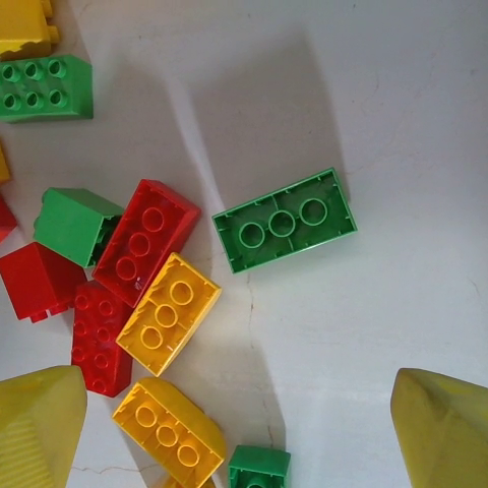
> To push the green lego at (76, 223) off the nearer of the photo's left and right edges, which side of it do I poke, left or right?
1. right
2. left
1
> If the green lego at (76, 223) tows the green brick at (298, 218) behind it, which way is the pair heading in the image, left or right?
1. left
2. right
1
